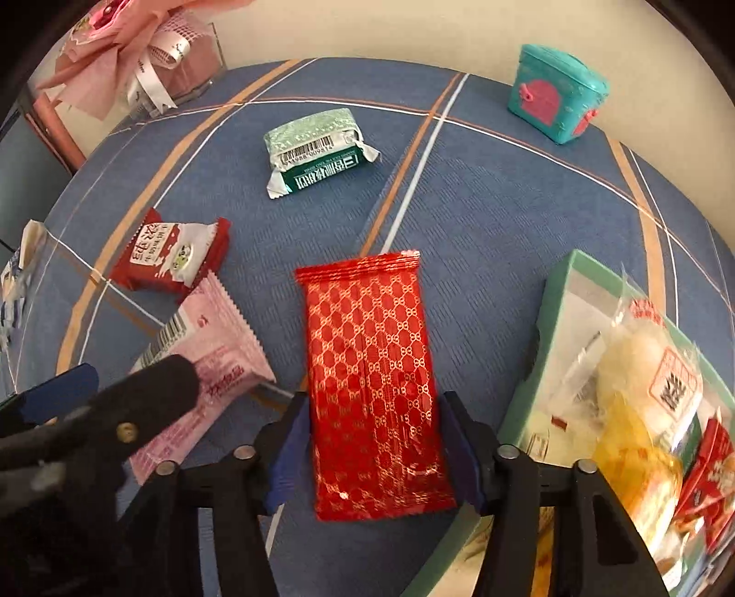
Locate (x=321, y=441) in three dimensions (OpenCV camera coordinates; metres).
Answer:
(-0.021, 0.048, 0.107)

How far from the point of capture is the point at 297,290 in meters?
0.140

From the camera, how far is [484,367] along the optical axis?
0.125m

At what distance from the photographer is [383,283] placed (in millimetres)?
125

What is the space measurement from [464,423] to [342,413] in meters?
0.048

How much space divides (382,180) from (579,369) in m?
0.152

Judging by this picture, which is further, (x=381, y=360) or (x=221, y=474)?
(x=381, y=360)

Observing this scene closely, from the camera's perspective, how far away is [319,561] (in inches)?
3.84

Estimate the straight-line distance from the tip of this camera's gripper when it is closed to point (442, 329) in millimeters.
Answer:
46

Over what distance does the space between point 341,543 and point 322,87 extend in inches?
14.13

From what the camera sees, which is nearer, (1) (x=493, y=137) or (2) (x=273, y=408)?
(2) (x=273, y=408)

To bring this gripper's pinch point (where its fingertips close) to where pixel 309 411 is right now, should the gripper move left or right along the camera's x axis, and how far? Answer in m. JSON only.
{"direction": "left", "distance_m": 0.027}

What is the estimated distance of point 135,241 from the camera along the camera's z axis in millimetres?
130

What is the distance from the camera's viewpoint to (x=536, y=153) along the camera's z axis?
0.170 metres

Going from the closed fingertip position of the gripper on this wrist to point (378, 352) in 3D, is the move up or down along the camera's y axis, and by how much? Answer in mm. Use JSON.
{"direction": "up", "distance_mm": 24}

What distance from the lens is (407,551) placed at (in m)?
0.099

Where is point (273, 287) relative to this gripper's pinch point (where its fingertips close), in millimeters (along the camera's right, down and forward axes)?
(-53, -56, 12)

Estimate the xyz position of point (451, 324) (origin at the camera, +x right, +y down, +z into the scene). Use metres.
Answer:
(0.038, 0.001, 0.131)

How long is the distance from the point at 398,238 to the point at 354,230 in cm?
2.4

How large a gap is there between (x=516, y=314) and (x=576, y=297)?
0.140ft

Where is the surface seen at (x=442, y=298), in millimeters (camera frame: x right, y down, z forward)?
(34, -12, 136)

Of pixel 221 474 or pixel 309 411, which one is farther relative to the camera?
pixel 309 411

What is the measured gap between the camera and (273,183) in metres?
0.152

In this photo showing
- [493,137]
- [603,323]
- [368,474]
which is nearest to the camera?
[368,474]

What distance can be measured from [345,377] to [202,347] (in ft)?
0.201

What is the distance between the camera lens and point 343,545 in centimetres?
10.1

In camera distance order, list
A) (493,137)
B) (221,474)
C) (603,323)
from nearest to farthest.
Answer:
(221,474)
(603,323)
(493,137)
